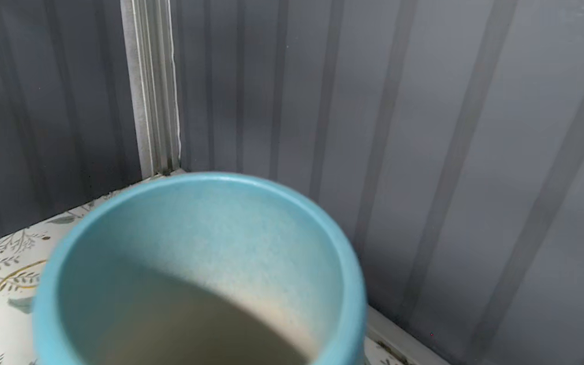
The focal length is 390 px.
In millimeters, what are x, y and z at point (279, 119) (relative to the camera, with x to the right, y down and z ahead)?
(-16, -61, 400)

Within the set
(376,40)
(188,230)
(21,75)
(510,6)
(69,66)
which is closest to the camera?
(188,230)

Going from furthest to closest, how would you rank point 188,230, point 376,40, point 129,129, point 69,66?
1. point 129,129
2. point 69,66
3. point 376,40
4. point 188,230

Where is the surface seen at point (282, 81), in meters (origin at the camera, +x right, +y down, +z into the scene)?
(-0.013, -0.092, 0.379)

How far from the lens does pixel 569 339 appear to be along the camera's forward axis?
0.289 meters

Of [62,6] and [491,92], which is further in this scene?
[62,6]

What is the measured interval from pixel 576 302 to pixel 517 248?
41mm

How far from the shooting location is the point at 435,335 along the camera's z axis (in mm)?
362

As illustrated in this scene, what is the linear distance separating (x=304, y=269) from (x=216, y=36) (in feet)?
1.223

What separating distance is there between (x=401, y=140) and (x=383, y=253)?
0.103 meters

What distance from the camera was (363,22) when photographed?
0.306 m

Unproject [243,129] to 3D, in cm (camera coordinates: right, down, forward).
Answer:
(-6.0, -5.8, 44.5)

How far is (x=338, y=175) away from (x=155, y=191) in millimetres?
281

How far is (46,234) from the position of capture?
0.394 metres

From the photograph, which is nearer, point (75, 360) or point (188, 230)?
point (75, 360)

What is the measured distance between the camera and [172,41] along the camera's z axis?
48.3cm

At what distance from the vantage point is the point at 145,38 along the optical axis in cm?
47.3

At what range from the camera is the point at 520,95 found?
0.258 meters

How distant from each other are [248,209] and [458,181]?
22.9 cm

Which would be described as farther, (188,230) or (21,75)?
(21,75)

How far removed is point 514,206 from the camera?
28.1cm

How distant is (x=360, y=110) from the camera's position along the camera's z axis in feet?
1.094

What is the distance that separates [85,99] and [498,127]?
0.440m
